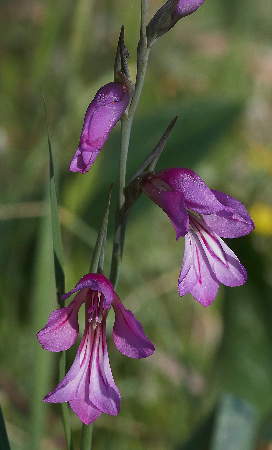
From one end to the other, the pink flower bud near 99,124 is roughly 2.9 cm.
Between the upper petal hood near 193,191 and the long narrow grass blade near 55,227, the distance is 4.5 cm.
